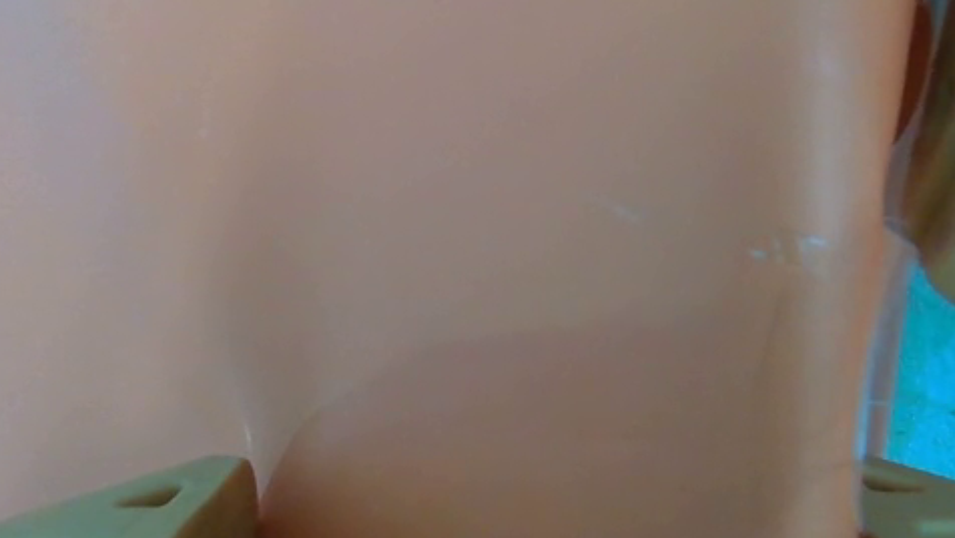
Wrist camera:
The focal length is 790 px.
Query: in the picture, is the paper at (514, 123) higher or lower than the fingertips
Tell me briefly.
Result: In the picture, the paper at (514, 123) appears higher than the fingertips.
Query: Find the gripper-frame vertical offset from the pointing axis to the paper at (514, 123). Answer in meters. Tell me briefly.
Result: It's 0.043 m up in the gripper's frame.
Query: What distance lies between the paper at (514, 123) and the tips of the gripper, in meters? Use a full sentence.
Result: From the fingertips, the distance to the paper at (514, 123) comes to 0.044 m.
